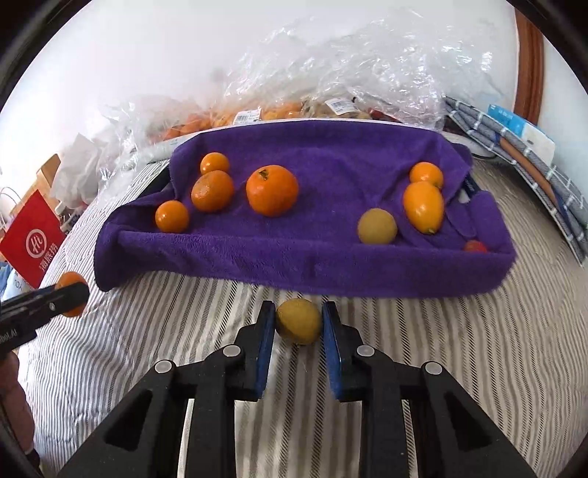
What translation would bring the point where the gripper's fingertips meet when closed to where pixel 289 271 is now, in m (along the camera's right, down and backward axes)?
(-0.006, -0.024, 0.000)

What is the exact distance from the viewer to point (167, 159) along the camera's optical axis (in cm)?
33.2

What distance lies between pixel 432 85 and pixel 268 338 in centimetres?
35.1

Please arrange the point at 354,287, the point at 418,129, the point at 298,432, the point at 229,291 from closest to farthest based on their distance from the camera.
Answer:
the point at 298,432
the point at 354,287
the point at 229,291
the point at 418,129

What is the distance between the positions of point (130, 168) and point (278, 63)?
32.1 cm

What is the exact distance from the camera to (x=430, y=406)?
4.5cm

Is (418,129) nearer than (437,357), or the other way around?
(437,357)

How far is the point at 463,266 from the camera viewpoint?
0.104m

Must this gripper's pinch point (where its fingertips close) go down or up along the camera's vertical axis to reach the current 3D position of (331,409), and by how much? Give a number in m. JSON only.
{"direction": "down", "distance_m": 0.045}

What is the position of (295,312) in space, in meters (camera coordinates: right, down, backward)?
(-0.001, 0.031, -0.109)

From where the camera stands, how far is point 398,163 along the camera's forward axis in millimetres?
213

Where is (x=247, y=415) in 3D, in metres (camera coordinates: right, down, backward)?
(-0.027, 0.089, -0.095)

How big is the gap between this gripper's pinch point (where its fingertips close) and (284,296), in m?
0.018

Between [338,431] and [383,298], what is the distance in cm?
8.4

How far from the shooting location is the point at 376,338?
0.117 metres

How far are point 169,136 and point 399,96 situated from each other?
38.4 centimetres

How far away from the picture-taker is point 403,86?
246mm

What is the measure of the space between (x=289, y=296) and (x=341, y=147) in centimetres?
19.5

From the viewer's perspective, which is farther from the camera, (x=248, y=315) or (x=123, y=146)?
(x=123, y=146)

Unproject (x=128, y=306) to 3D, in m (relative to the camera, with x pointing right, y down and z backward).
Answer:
(-0.144, 0.048, -0.147)

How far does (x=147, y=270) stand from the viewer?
0.168 m

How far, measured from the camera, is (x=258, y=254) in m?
0.125

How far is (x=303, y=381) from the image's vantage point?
0.106 m

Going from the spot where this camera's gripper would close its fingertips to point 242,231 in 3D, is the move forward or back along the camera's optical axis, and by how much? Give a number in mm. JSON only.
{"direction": "forward", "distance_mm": 49}

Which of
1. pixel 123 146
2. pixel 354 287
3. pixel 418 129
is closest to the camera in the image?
pixel 354 287

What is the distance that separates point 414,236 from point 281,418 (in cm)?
14.7

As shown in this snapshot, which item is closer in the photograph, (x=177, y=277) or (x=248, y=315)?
(x=248, y=315)
